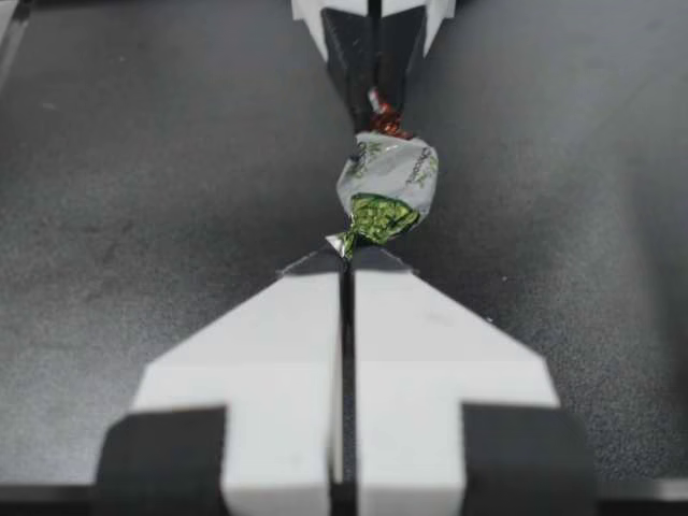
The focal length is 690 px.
Operator: What depth does the camera see the spot at pixel [337, 111] at?
A) 199.5 cm
B) 76.4 cm
C) 123.5 cm
D) 47.3 cm
Robot: D)
Operator: Report the depth value at the spot at pixel [512, 52].
A) 72.0 cm
B) 48.8 cm
C) 106.4 cm
D) 33.0 cm
Robot: B)
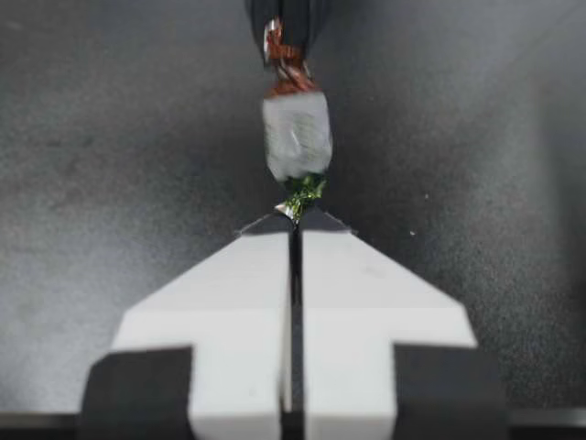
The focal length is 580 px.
Operator: What depth does the camera see the spot at pixel [49, 305] at?
A) 35.7 cm
B) 20.3 cm
Robot: A)
Operator: Report the depth value at the spot at pixel [189, 29].
A) 95.3 cm
B) 45.0 cm
C) 65.5 cm
Robot: B)
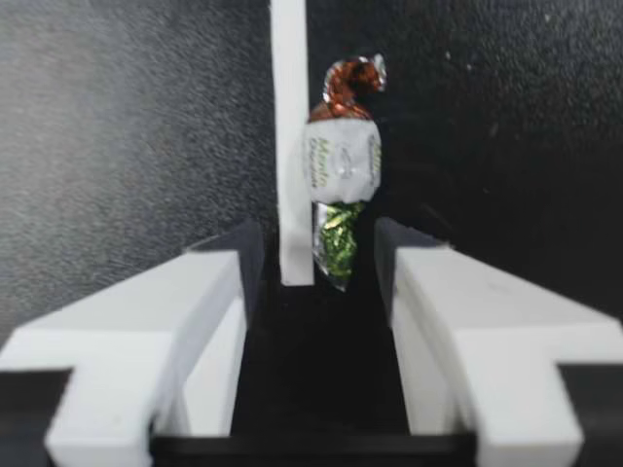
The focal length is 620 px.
Operator: What depth does the camera see the spot at pixel [441, 198] at?
A) 15.4 cm
B) 7.3 cm
C) 32.5 cm
Robot: A)
Operator: Report the depth value at the spot at pixel [154, 221].
A) 7.4 cm
B) 66.5 cm
C) 15.4 cm
D) 32.0 cm
Robot: C)
